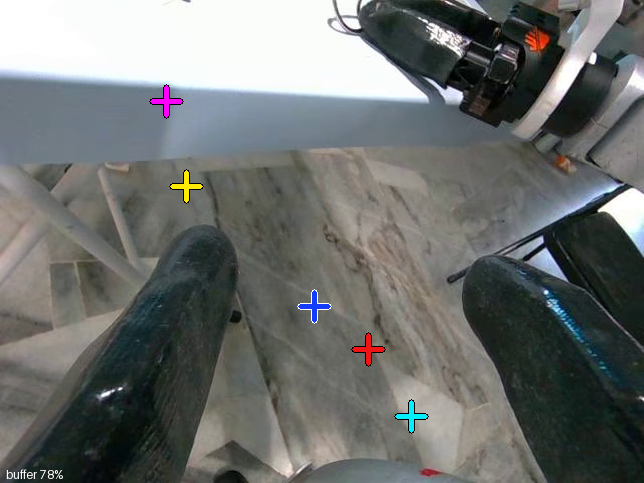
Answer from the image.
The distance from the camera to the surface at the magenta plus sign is 159 millimetres.
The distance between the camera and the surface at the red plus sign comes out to 1027 millimetres.
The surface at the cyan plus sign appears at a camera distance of 991 millimetres.
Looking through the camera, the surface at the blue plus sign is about 1014 millimetres away.
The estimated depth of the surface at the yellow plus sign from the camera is 1010 millimetres.
